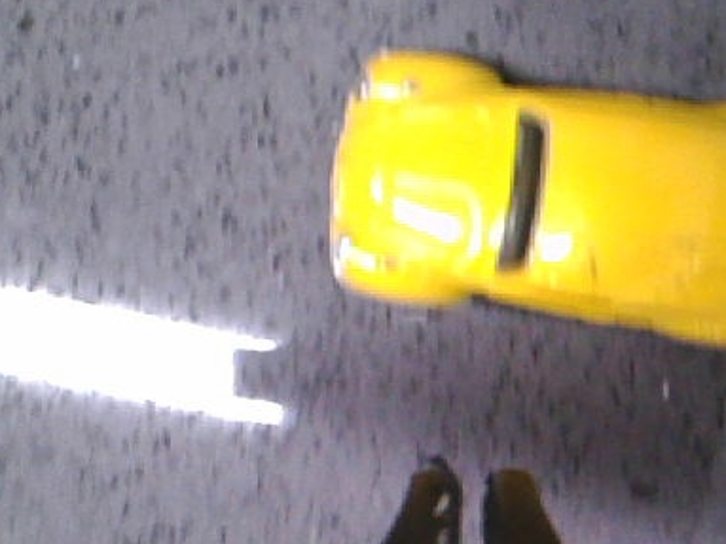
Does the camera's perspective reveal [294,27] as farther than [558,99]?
Yes

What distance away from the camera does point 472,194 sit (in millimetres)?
175

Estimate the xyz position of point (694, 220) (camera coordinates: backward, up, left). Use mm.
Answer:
(-162, 9, -60)

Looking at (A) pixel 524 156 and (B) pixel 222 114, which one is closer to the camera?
(A) pixel 524 156

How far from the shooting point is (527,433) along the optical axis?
206 millimetres

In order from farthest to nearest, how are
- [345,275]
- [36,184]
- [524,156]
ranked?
[36,184], [345,275], [524,156]

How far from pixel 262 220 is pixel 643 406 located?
95mm

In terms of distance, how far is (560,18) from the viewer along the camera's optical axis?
0.20 m

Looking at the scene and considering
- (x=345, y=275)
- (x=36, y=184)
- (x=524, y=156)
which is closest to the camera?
(x=524, y=156)

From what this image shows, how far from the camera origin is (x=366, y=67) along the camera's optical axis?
0.622ft

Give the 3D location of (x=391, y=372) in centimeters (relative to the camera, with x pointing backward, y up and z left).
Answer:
(-20.8, -2.3, -0.6)

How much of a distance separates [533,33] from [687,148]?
0.05 metres

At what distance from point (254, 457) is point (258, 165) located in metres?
0.07

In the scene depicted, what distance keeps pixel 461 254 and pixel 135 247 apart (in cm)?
7.7

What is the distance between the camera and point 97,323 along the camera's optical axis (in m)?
0.21

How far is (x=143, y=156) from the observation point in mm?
211

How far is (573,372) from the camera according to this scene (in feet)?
0.67

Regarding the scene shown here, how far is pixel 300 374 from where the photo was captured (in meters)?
0.21

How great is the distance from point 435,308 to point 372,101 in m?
0.05

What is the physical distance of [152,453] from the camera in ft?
0.70

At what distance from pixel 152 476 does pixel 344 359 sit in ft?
0.16

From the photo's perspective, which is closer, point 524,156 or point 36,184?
point 524,156

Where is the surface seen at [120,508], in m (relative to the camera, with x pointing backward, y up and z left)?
(-0.215, -0.053, 0.054)
